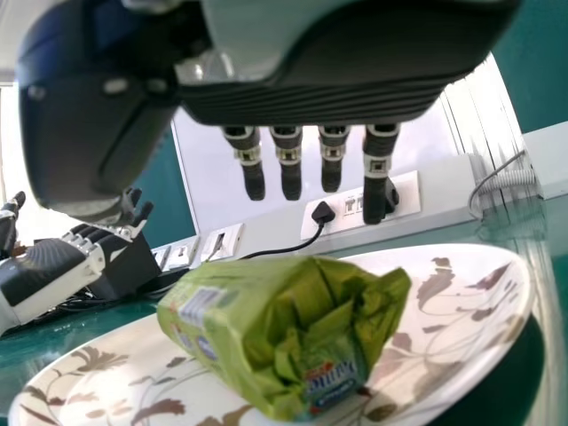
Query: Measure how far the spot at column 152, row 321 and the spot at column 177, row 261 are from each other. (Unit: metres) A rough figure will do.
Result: 0.65
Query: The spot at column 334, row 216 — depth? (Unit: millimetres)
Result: 601
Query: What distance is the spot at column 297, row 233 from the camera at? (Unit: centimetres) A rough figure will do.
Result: 64
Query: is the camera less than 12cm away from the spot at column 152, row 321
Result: Nope
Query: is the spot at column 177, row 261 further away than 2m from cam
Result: Nope
